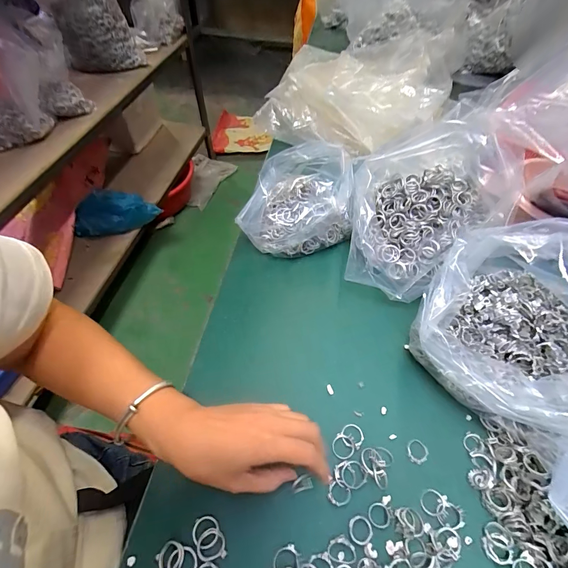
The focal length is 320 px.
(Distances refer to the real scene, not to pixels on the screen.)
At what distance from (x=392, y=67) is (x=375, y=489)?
833 millimetres

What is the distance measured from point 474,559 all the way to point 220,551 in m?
0.210

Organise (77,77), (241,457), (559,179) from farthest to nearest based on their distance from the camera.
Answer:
(77,77), (559,179), (241,457)

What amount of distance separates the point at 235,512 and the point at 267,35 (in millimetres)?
2387

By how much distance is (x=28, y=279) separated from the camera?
0.256m

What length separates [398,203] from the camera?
1.390 feet

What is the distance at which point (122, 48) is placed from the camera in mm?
957

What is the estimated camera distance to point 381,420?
329 millimetres

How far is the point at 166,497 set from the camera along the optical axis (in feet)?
0.939

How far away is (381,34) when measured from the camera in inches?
30.92

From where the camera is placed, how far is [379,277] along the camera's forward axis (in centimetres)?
40.8

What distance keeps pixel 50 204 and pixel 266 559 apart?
1.372 metres

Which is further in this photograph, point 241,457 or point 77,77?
point 77,77

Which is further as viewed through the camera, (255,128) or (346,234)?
(255,128)

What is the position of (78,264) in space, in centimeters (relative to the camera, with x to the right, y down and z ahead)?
(-68.4, -6.5, 107.2)

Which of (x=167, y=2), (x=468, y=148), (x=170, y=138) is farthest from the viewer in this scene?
(x=170, y=138)

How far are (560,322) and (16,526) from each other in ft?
1.451

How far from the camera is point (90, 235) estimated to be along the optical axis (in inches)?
44.77

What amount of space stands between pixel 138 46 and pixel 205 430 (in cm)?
129.1

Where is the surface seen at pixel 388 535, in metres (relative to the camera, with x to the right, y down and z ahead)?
(0.089, 0.214, 0.274)

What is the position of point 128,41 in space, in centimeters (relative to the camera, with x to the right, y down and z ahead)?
(-46.0, -71.7, 95.4)

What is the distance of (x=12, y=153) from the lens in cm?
81.0
